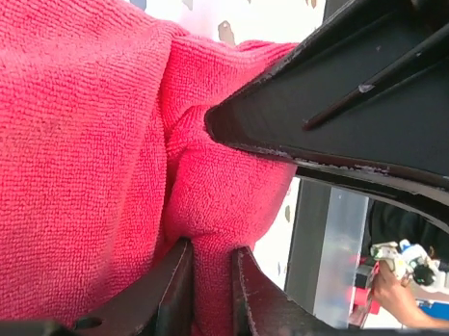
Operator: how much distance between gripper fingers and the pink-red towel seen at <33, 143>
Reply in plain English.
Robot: The distance separating the pink-red towel seen at <33, 143> from the fingertips is 8.0 cm.
